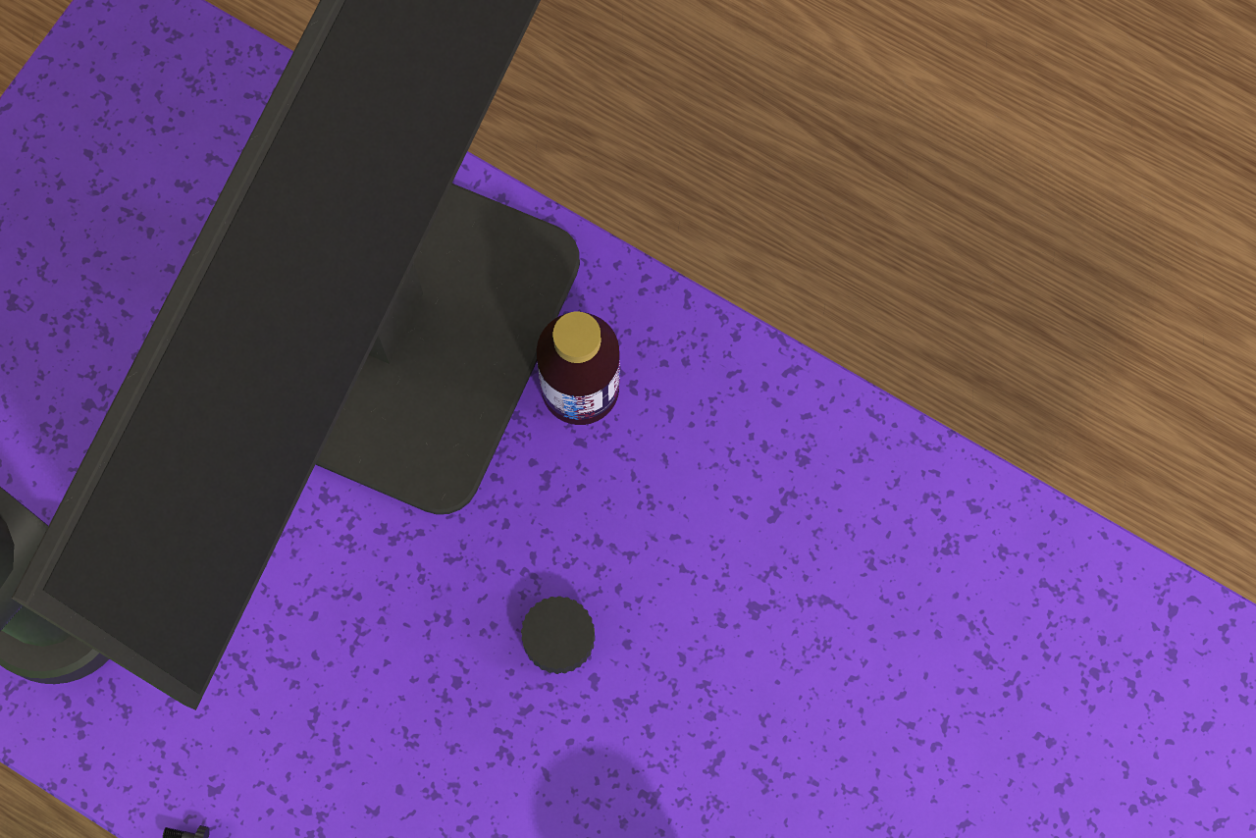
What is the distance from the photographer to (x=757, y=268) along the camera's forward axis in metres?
2.367

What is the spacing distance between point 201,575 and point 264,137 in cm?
29.1

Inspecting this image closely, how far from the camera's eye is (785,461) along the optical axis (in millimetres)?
1389

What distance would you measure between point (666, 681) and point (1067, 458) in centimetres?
107.6

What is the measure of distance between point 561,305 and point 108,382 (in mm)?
315

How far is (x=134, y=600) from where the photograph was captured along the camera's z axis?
1020 millimetres

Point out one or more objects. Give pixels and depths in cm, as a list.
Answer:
- cap (557, 635): 133.4 cm

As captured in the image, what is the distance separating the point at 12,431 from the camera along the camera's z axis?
1392 mm

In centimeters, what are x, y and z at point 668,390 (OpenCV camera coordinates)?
(2.8, -2.0, 140.2)

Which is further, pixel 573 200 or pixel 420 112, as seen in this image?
pixel 573 200

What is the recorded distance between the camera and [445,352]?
1.398m

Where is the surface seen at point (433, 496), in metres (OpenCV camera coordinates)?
(-0.130, 0.052, 1.372)

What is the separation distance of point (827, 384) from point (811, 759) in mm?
255

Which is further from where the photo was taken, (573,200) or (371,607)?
(573,200)

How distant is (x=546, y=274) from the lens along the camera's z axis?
1413 mm

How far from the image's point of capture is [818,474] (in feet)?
4.551

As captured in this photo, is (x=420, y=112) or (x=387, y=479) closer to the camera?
(x=420, y=112)

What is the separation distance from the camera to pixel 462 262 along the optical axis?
55.71 inches
